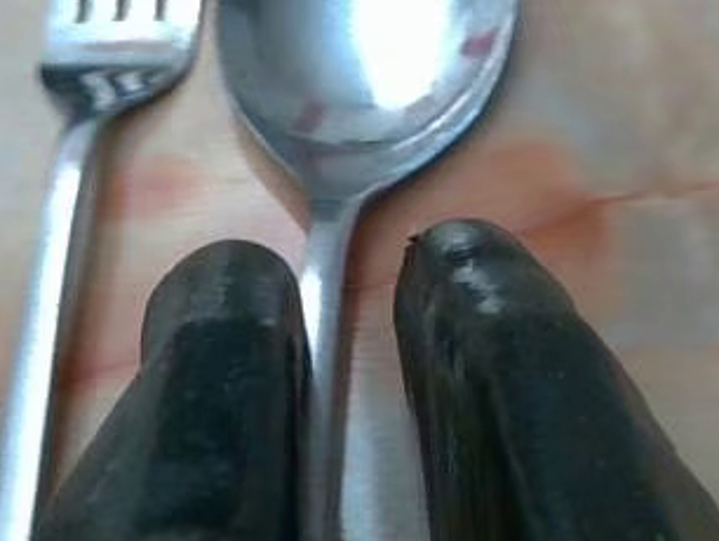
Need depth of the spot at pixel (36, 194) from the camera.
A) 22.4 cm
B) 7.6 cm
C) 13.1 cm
C
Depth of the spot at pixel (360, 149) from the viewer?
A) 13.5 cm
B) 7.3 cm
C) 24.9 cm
A
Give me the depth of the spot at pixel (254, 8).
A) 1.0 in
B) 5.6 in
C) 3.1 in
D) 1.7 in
B
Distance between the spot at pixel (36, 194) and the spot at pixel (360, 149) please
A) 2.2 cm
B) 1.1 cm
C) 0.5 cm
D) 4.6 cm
D
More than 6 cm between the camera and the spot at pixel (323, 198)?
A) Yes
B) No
A
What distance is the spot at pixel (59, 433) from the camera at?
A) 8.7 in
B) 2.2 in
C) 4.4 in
C
